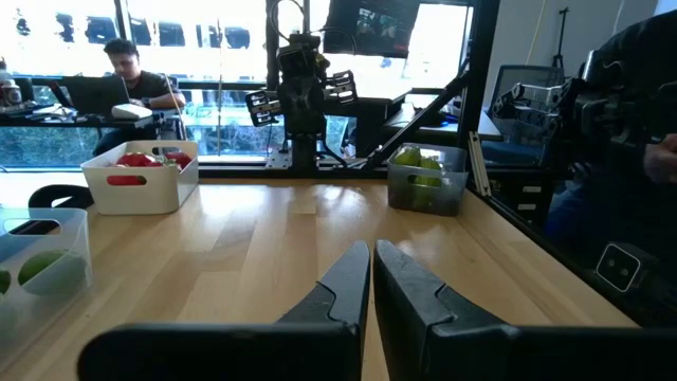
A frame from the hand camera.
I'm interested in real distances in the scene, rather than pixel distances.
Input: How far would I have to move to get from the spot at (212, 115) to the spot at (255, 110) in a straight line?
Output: 3.11 meters.
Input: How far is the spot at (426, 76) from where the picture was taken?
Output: 3.55 meters.
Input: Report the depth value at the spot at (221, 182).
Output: 0.73 meters.
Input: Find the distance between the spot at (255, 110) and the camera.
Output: 0.57 meters.
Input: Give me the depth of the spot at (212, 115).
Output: 3.39 meters.
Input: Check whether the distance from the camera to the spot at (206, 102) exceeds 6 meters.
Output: No.
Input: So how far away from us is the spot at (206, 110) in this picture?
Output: 3.38 meters.
